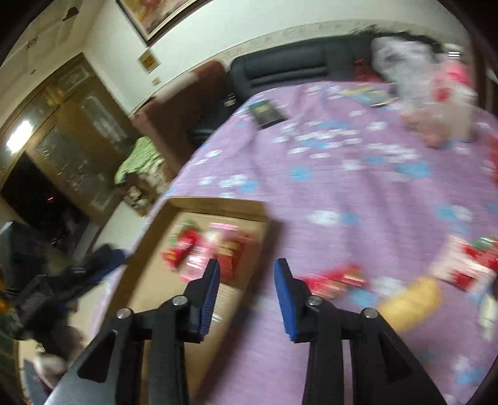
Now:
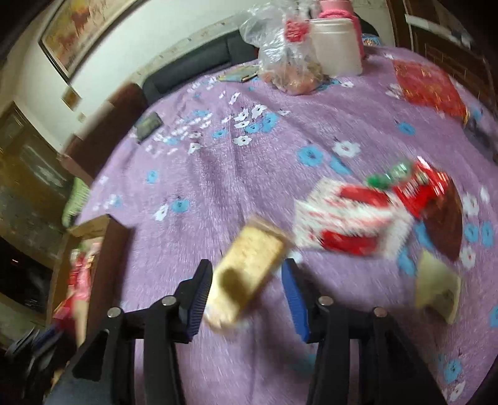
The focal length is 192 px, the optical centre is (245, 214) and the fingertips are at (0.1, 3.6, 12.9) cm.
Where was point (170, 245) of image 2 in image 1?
[346, 255]
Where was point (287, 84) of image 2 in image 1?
[426, 135]
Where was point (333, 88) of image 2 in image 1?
[454, 151]
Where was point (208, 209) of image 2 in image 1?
[382, 231]
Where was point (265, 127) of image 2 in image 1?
[421, 173]
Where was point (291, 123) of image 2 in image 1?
[437, 178]
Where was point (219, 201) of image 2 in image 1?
[392, 228]
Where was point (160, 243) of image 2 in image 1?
[330, 250]
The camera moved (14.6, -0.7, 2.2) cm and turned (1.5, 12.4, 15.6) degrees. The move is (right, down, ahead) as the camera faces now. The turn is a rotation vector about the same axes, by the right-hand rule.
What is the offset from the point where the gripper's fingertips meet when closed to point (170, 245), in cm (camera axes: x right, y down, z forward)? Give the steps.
Same point in image 1: (346, 255)
Lens distortion: too large to triangulate
Depth by eye ~ 17.8 cm
Right of the camera ~ -7.4 cm
Down from the camera ~ 3.1 cm
Offset = (right, down, depth) - fingertips = (-7.4, 3.1, 17.8) - (0.1, 3.6, 12.9) = (-7.5, -0.5, 4.9) cm
Is that point where the fingertips would close? no
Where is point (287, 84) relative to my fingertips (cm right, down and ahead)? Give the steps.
Same point in image 1: (426, 135)
Lens distortion: too large to triangulate
Depth by eye ~ 22.4 cm
Right of the camera ~ 6.0 cm
Down from the camera ~ -18.7 cm
Offset = (right, down, depth) - fingertips = (6.0, -18.7, 22.4) - (0.1, 3.6, 12.9) = (5.9, -22.3, 9.5) cm
Is that point where the fingertips would close? no
